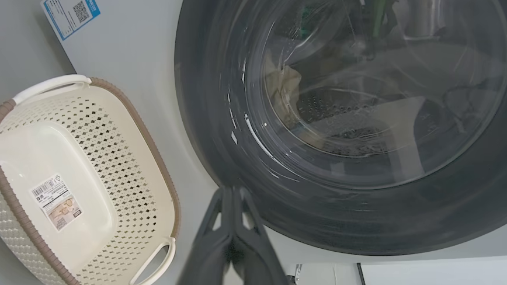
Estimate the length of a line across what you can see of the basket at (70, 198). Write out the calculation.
True size ~ 24.3 cm
Edge pixels: (3, 239), (155, 147)
Apparent size = sqrt((155 - 3)**2 + (239 - 147)**2) = 178 px
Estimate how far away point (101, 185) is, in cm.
53.8
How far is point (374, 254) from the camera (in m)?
0.403
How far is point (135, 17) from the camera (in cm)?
43.2
